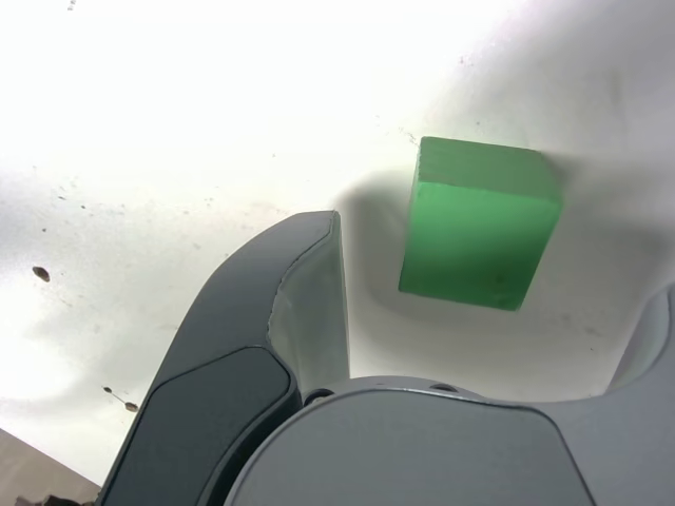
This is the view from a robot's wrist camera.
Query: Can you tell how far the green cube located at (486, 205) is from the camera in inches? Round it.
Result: 4
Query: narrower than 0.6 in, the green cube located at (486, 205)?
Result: No.
